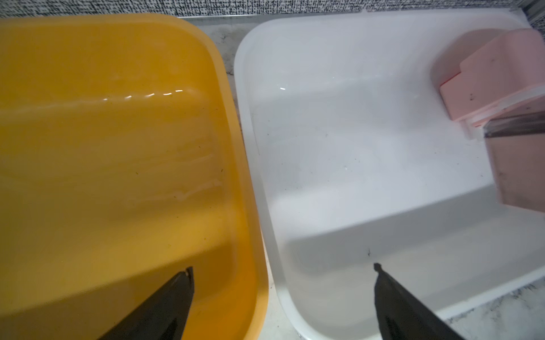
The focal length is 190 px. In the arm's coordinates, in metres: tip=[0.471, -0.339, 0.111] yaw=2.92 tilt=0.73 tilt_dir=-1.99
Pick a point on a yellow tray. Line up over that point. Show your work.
Yellow tray: at (127, 202)
Where the gripper would land: (270, 267)
Offset right in the image ≈ -0.126 m
Offset up in the image ≈ 0.045 m
Image right, in the arm's axes = (cos(yaw), sin(yaw)) = (cos(2.92), sin(2.92)) = (-0.976, 0.220)
Image up, in the arm's axes = (-sin(yaw), cos(yaw)) = (-0.220, -0.976)
Move = offset right × image right + offset up × image up = -0.126 × (-0.976, 0.220) + 0.045 × (-0.220, -0.976) = (0.113, -0.072) m
Target = tip + move = (0.471, -0.339) + (0.113, -0.072) = (0.584, -0.411) m
Length of the move = √(0.113² + (-0.072)²) = 0.134 m
Lined up before moving (within 0.02 m)? 0.134 ≥ 0.02, so no
